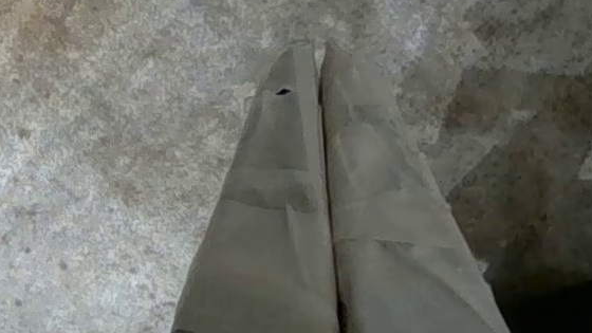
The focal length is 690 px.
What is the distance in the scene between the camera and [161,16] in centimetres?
45.0

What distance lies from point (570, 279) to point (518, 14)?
0.21m

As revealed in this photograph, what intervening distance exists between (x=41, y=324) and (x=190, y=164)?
0.19 meters

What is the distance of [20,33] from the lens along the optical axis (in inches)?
17.78

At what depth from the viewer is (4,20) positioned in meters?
0.45

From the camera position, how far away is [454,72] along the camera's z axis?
471 mm

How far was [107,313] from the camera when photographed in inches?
21.31

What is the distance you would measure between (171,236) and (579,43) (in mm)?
318

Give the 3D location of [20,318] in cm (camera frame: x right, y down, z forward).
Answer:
(-22.1, 12.1, 54.2)

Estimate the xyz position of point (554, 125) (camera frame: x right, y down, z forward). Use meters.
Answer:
(0.178, -0.029, 0.488)

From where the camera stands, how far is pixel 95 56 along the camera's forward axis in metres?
0.46

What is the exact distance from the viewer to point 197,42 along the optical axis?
1.501ft

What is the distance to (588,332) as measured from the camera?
1.554 feet

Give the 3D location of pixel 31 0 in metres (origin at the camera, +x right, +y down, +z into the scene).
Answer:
(-0.180, -0.112, 0.443)

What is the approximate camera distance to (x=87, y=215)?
50.7 cm
